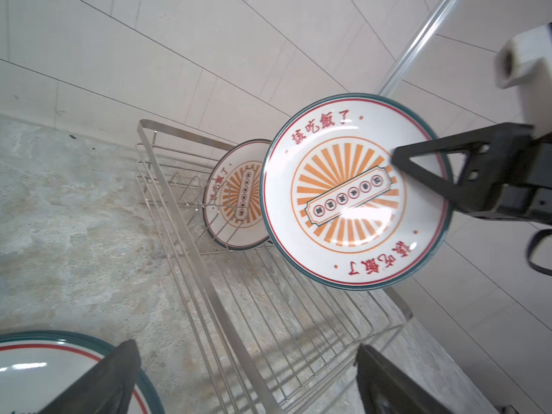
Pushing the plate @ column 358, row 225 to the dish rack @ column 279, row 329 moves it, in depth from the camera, farther
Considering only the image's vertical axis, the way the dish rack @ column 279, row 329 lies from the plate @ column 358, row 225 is down.
